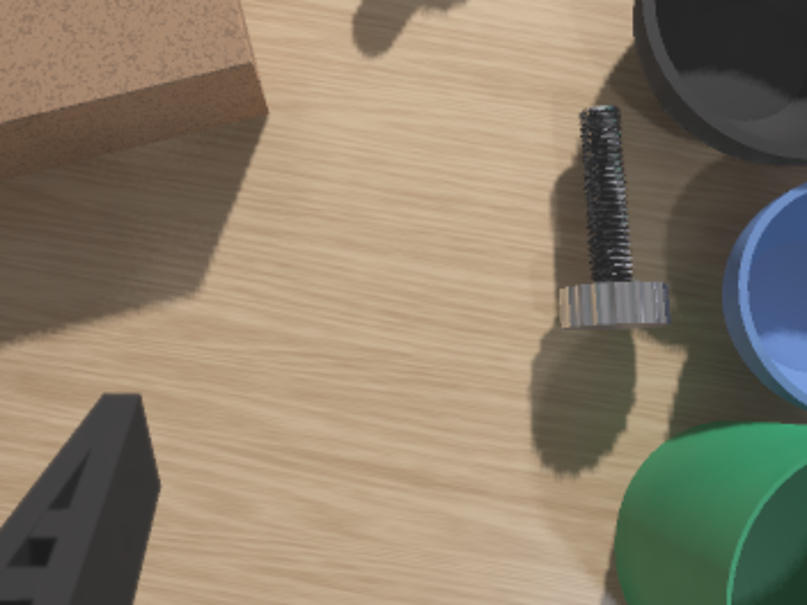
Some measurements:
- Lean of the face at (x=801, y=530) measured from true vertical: 90°
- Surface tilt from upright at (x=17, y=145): 0°
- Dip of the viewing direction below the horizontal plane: 84°
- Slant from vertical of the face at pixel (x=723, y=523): 0°
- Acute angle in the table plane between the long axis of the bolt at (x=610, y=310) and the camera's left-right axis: 88°
